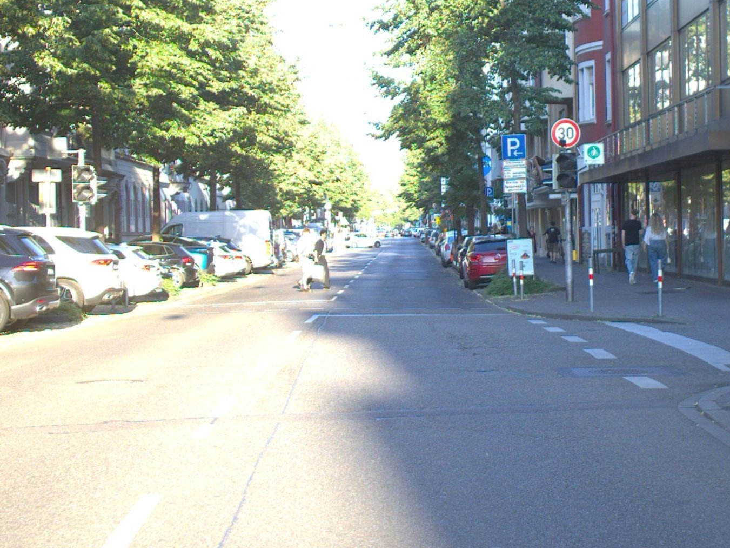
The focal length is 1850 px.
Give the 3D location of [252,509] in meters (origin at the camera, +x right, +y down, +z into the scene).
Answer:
(-0.60, 1.25, 9.91)

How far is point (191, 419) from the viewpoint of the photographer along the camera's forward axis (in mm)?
14881

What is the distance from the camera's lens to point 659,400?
16094 millimetres

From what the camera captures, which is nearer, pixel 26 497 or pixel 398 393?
pixel 26 497

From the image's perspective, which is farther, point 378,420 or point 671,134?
point 671,134

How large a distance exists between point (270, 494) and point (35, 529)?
156cm

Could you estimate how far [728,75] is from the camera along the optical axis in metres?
42.2

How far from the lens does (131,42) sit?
1871 inches

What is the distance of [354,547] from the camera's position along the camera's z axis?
8.87 meters

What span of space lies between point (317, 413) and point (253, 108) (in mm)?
37606

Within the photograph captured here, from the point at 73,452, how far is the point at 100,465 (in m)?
0.75

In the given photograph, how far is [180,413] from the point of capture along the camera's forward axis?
1542 centimetres

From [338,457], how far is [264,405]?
3448 millimetres

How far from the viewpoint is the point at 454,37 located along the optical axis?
1818 inches

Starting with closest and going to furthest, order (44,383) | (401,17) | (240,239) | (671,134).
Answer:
(44,383) → (671,134) → (401,17) → (240,239)

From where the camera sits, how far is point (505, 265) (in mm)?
51715

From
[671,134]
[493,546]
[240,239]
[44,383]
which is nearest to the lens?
[493,546]

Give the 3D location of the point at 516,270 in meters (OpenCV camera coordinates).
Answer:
(3.81, -0.08, 46.51)

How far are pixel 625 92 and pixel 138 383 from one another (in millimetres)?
45441

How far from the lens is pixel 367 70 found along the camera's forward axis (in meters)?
70.2

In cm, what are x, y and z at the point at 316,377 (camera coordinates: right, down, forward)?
(-49, 104, 1889)

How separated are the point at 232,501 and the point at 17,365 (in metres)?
11.6
